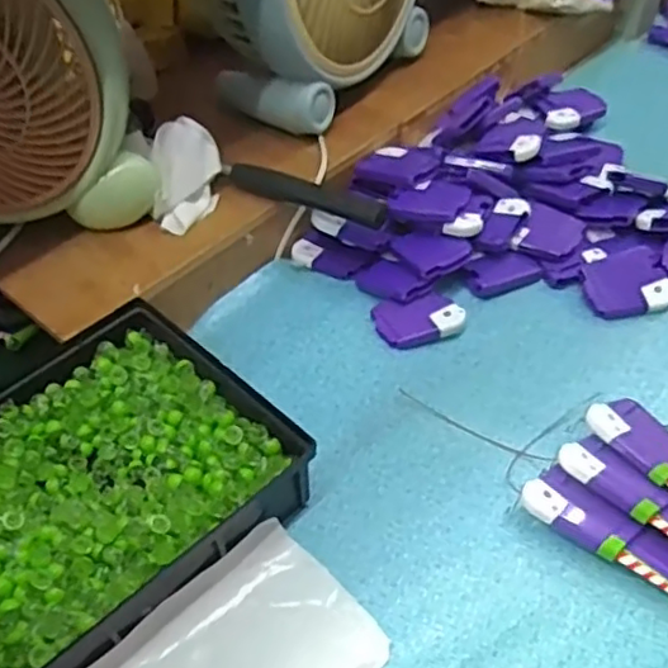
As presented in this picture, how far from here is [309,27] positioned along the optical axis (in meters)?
0.617

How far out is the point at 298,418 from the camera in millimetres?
527

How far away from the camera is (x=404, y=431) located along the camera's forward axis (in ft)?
1.697

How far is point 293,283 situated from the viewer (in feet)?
2.067

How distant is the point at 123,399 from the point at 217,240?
0.491 feet

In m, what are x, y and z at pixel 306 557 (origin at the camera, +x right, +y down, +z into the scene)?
(-0.018, 0.140, 0.446)

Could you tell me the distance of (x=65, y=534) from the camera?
16.89 inches

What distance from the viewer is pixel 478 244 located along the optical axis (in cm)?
61.7

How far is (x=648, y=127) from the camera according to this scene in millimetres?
776

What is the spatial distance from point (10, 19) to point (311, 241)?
0.270m

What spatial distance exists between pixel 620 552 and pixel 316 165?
0.393m

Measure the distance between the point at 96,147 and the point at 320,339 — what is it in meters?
0.215

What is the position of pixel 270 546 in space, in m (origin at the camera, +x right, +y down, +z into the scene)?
(-0.040, 0.133, 0.444)

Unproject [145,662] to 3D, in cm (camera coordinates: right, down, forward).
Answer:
(-10.9, 18.8, 39.7)

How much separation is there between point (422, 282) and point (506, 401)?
116 millimetres

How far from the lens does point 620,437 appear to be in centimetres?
47.9

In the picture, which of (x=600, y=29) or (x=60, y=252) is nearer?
(x=60, y=252)

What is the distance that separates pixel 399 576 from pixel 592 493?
0.420ft

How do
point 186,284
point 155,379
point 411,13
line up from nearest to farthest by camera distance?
point 155,379 → point 186,284 → point 411,13

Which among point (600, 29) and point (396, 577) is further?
point (600, 29)

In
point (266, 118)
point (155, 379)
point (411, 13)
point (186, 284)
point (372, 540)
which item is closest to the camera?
point (372, 540)

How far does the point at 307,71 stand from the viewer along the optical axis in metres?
0.635

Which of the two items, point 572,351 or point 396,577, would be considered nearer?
point 396,577
